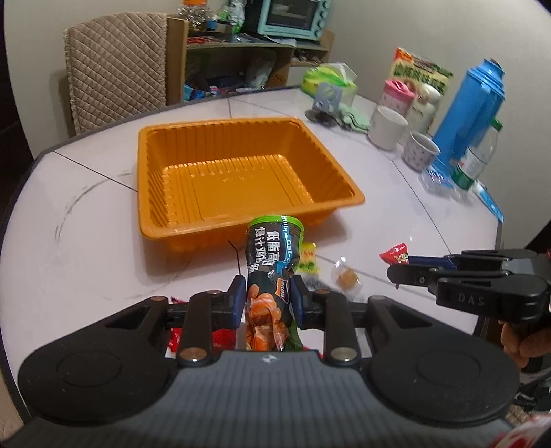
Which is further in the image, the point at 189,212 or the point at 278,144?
the point at 278,144

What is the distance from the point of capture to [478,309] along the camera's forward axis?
0.399 feet

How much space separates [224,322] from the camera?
98 mm

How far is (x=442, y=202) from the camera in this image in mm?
496

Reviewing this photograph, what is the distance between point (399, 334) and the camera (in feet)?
0.21

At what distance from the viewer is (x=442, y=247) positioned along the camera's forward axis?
39.7 cm

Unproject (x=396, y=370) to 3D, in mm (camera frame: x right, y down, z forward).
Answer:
(31, 37, 49)

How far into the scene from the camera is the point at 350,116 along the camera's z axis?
0.59m

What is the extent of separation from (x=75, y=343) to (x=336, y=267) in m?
0.32

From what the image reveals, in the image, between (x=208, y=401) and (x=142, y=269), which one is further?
(x=142, y=269)

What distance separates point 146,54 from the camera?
2.686 feet

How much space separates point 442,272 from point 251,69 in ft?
4.78

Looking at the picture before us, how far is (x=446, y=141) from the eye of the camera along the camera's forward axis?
0.54m

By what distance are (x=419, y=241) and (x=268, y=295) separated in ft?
1.20

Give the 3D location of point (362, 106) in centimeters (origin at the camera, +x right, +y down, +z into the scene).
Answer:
(31.4, -37.7, 77.1)

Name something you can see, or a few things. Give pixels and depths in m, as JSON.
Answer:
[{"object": "long green snack packet", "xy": [272, 262], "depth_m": 0.162}]

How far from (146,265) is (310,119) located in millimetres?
508

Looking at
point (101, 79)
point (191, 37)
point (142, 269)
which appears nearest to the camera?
point (142, 269)
